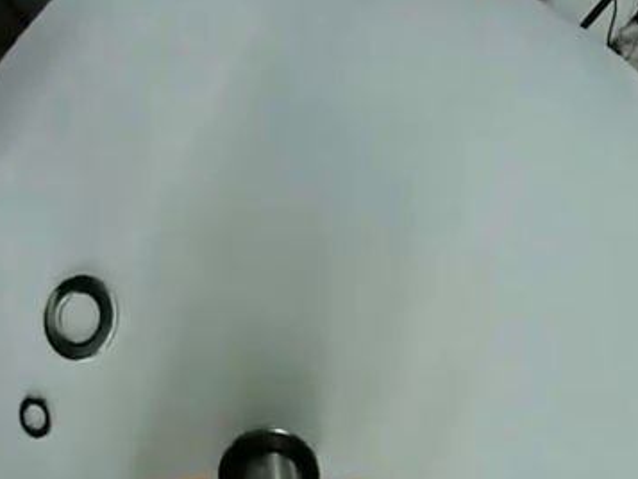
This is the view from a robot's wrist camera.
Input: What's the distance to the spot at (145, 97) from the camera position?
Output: About 172 millimeters
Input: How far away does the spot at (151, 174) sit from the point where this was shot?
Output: About 157 millimeters
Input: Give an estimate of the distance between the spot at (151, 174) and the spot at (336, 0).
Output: About 169 millimeters
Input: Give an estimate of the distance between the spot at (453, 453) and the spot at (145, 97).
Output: About 220 millimeters
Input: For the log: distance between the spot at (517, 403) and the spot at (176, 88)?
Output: About 223 millimeters
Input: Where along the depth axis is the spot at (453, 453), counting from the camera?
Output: About 134 millimeters
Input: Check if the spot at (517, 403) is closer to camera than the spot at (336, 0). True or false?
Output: True
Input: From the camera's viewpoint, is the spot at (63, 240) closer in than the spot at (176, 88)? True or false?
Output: True
